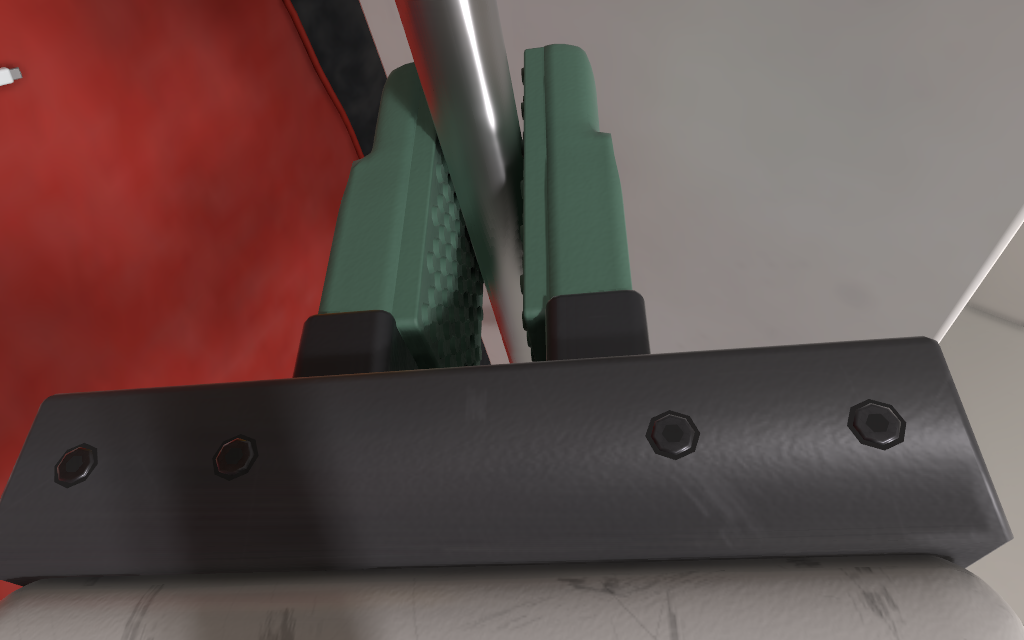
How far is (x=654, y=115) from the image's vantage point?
0.429ft

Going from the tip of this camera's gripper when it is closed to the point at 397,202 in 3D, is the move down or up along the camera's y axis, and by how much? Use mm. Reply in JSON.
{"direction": "down", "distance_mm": 17}

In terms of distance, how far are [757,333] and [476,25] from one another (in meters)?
0.111

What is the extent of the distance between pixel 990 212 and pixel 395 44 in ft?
0.417

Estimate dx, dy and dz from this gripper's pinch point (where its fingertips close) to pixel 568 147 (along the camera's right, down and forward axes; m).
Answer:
(0.010, 0.009, -0.032)

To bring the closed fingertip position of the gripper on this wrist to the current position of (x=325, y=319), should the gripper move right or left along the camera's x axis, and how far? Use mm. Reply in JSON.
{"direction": "left", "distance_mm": 21}

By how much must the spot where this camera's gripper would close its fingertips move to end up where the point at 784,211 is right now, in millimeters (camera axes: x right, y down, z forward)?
(53, 13, 2)

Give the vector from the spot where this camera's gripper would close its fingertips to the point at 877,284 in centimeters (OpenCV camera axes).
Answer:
(7.1, 2.7, 0.2)

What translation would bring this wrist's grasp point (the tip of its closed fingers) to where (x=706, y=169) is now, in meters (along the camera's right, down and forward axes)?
(0.040, 0.004, 0.006)

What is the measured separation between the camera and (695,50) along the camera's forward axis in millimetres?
114

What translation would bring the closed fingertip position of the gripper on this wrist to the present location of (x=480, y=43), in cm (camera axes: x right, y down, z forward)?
(-0.2, 0.0, -4.4)

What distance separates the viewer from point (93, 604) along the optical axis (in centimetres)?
6.3

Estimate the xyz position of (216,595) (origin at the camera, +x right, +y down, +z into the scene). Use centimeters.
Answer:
(-2.7, 2.5, 6.2)

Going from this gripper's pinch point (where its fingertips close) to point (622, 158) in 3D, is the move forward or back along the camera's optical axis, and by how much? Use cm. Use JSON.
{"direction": "forward", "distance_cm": 1.9}

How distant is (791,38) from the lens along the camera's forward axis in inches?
4.03

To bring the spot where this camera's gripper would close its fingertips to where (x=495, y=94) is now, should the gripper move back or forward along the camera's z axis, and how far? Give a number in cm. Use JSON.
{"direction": "back", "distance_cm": 3.7}

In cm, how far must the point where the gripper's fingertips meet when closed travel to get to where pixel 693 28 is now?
3.8

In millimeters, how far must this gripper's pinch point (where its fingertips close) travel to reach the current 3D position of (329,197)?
701

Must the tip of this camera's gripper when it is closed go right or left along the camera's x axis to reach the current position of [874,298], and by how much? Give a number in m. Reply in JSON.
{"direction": "right", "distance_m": 0.072}
